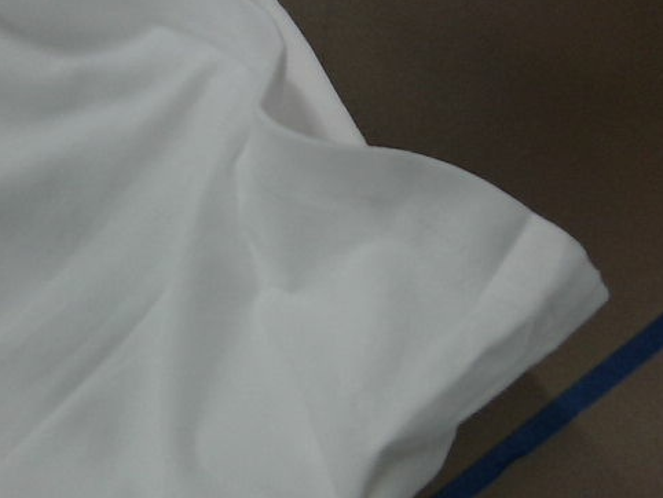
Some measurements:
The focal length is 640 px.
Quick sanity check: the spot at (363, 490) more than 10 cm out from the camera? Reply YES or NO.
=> YES
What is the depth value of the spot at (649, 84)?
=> Around 23 cm
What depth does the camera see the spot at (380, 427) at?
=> Around 16 cm
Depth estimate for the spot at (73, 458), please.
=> Around 23 cm
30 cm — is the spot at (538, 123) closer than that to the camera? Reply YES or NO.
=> YES
